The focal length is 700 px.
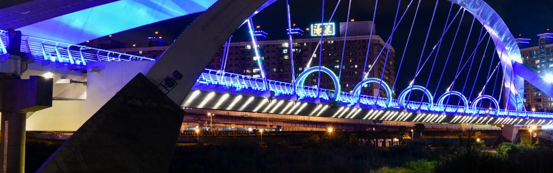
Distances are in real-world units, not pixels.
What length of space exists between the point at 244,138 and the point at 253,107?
3292cm

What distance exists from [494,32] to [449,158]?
169 feet

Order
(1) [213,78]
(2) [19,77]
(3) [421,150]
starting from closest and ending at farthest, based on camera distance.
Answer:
(2) [19,77], (1) [213,78], (3) [421,150]

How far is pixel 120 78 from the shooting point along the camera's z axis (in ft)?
89.8

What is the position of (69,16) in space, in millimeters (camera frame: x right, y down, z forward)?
(-8798, -2989, 29153)

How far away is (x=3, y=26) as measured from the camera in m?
27.8

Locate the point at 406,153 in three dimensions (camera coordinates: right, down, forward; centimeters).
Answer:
(1007, 528, 5658)

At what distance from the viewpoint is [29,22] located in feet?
91.9

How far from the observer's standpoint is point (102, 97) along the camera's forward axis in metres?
27.8

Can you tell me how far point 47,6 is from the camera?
2941 centimetres

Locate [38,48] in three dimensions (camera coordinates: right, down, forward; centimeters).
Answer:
(-907, -146, 2604)

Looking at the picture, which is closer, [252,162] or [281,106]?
[281,106]

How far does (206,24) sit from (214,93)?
30.4ft

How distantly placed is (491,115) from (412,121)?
934cm

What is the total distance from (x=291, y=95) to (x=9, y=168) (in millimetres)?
18897

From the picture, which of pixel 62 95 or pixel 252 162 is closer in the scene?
pixel 62 95

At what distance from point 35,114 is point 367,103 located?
93.3 ft

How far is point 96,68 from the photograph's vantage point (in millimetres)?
27657

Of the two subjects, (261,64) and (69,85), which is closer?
(69,85)

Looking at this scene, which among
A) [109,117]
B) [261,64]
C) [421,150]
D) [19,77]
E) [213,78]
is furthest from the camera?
[421,150]

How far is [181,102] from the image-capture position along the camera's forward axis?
77.4 ft

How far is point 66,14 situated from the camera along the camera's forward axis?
28.9 m

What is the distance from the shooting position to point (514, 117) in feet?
265
